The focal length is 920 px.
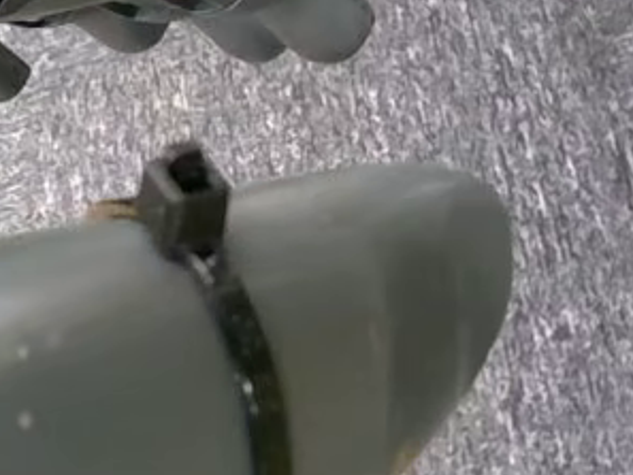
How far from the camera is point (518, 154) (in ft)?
2.161

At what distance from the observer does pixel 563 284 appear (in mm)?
626

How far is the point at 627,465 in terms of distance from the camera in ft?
1.923

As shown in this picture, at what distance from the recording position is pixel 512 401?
619mm

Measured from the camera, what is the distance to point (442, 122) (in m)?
0.686

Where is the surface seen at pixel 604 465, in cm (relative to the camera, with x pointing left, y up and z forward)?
(-16.8, -13.7, 59.1)

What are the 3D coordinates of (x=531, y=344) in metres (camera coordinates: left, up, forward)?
(-0.133, -0.068, 0.624)

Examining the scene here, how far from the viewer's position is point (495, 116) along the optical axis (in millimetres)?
673

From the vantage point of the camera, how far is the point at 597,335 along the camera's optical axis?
61.1 cm

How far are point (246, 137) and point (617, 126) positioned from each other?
0.269 meters

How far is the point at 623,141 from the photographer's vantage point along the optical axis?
0.635 m

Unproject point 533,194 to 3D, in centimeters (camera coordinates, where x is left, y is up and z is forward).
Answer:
(-13.9, 2.8, 64.8)

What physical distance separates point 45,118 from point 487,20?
40.5 centimetres

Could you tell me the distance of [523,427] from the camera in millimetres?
613
